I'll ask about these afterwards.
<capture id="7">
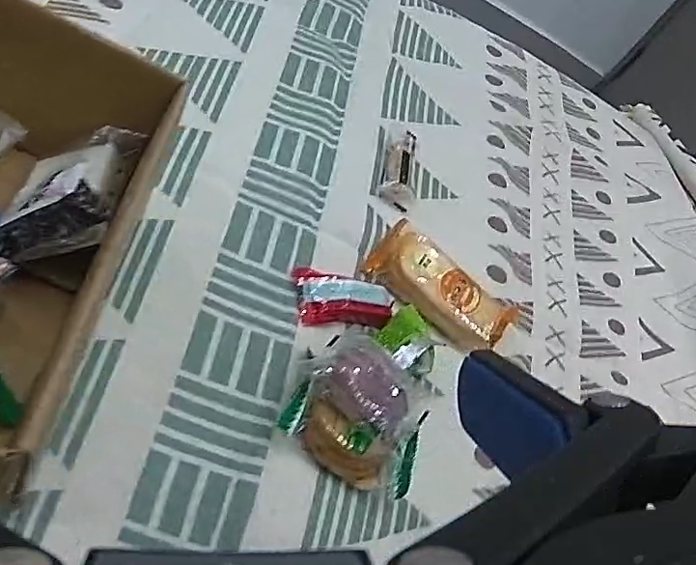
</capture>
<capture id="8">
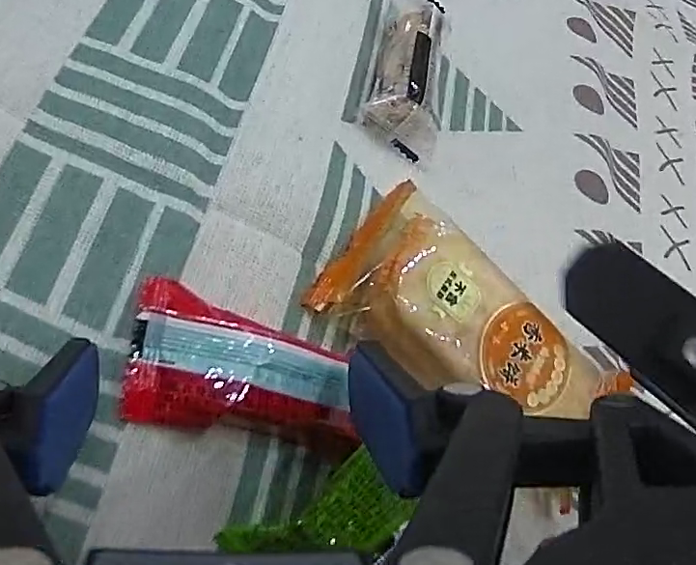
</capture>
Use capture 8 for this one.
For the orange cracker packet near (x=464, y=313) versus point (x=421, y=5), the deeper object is point (x=421, y=5).
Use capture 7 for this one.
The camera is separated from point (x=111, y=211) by 297 mm.
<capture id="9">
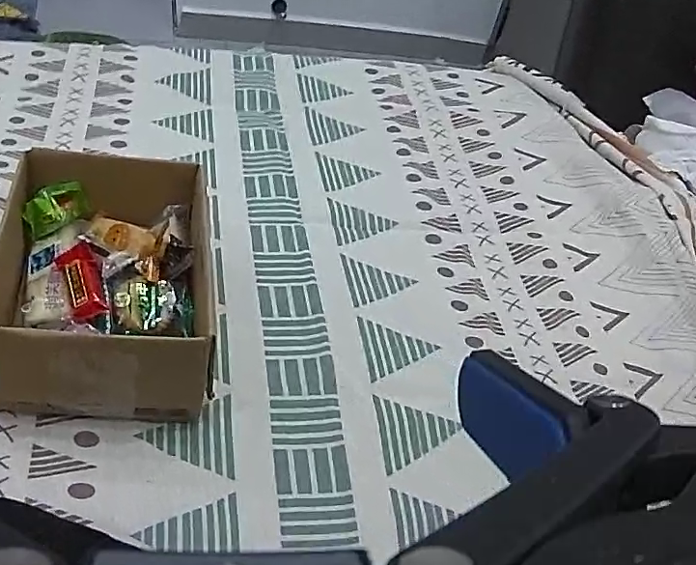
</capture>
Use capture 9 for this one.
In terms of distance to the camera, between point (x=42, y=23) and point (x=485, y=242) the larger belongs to point (x=42, y=23).
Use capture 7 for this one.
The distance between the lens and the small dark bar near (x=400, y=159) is 487 mm.
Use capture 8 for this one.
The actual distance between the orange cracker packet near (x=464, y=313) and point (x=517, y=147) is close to 92 mm.
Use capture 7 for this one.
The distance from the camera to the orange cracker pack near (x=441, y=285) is 439 mm.
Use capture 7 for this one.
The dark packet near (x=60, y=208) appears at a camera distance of 285 mm.
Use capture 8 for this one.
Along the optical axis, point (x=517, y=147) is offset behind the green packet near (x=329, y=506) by 104 mm.
